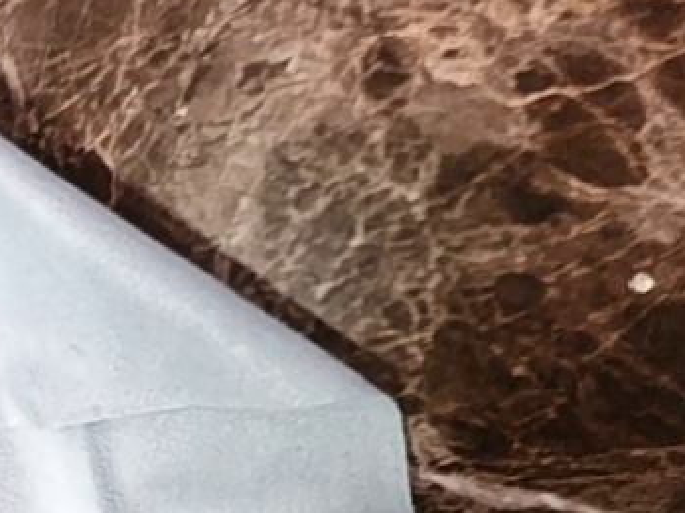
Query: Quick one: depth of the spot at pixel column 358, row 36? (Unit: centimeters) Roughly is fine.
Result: Approximately 8 centimeters.
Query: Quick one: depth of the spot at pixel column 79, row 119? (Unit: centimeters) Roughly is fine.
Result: Approximately 9 centimeters.
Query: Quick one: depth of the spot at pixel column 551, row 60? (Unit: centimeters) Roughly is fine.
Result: Approximately 8 centimeters.
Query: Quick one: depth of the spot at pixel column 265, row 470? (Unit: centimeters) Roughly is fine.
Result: Approximately 10 centimeters.
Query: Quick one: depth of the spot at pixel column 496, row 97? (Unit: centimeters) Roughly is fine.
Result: Approximately 8 centimeters.
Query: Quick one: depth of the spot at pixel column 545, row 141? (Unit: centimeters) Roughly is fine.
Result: Approximately 8 centimeters.
